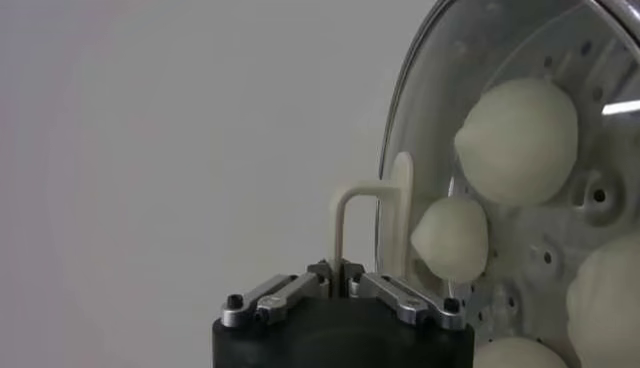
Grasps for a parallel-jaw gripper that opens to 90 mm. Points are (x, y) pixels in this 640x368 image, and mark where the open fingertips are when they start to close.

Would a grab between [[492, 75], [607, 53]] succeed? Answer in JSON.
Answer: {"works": false, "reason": "slips"}

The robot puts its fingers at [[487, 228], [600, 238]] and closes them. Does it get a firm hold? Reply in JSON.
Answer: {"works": false, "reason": "misses"}

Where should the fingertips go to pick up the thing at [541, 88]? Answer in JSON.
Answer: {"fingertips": [[507, 215], [516, 72]]}

